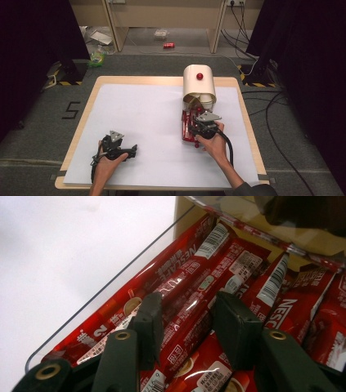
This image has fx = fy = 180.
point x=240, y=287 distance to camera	0.11 metres
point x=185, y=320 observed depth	0.10 metres
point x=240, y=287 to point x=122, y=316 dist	0.07 metres
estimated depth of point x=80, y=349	0.09 metres
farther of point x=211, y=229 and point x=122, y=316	point x=211, y=229
